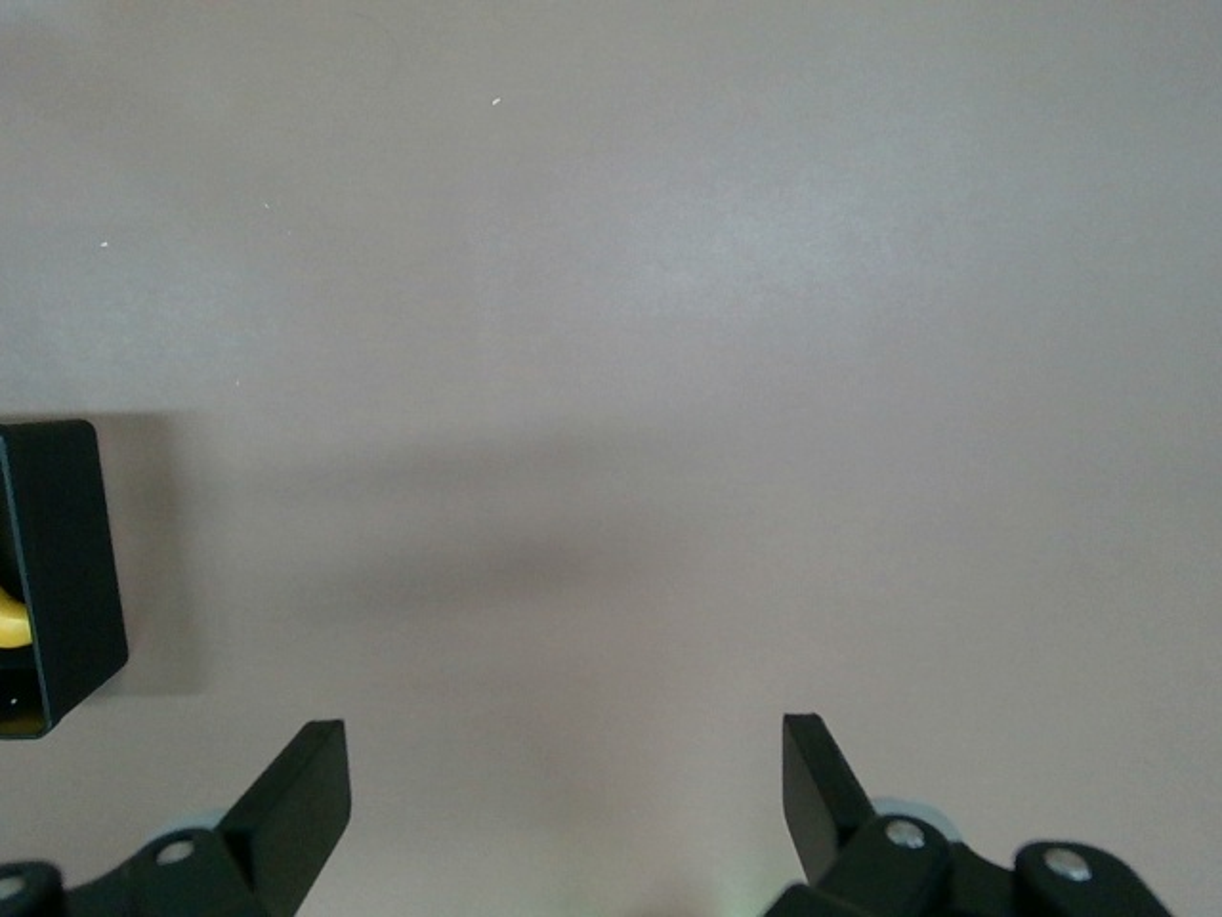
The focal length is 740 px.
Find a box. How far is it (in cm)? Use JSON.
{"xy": [58, 554], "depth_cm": 55.6}
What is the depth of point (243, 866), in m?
0.113
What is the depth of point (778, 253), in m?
0.573
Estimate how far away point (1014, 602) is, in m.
0.613
